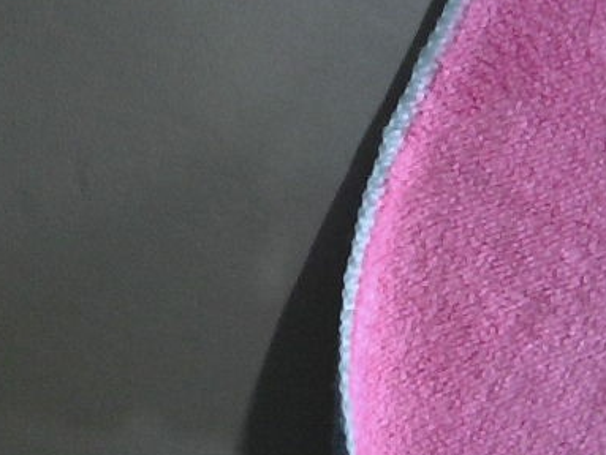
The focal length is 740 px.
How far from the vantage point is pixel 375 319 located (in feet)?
0.587

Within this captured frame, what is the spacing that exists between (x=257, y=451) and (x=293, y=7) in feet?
0.351

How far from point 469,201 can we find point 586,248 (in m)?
0.034

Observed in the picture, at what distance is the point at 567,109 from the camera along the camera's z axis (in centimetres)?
18.1

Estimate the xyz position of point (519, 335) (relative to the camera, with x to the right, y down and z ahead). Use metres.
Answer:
(0.055, 0.027, 0.185)

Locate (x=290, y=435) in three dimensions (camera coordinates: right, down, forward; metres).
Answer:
(-0.003, 0.051, 0.181)

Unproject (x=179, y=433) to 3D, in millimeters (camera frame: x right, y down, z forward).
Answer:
(-29, 49, 177)

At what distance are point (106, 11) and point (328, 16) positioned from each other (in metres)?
0.051

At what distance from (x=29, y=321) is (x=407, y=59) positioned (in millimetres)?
108

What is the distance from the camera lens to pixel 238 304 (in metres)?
0.177

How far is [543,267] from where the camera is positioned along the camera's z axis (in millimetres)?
185

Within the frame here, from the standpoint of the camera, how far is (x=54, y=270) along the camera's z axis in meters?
0.170

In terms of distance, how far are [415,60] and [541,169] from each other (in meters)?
0.042

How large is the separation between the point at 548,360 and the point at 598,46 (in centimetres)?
8.1

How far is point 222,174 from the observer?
17.4 cm

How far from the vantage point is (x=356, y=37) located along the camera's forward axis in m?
0.176

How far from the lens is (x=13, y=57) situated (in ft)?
0.542

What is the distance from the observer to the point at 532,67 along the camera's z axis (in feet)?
0.594
